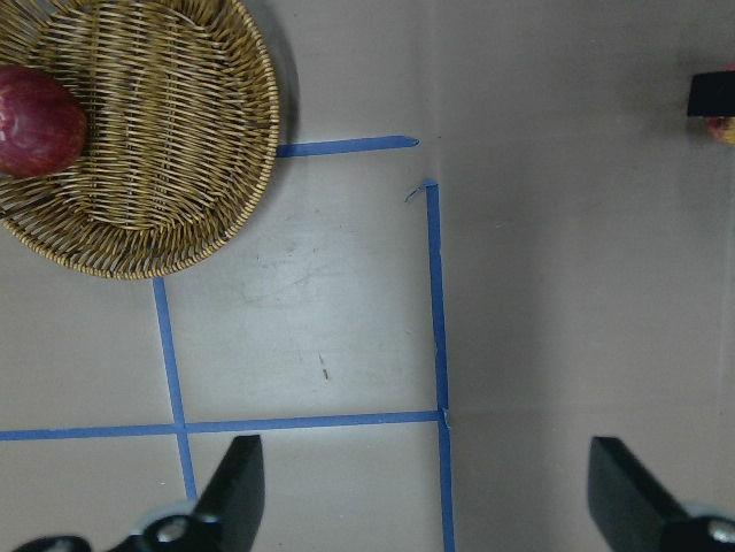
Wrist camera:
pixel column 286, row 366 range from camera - 460mm
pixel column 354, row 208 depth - 431mm
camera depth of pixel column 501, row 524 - 483mm
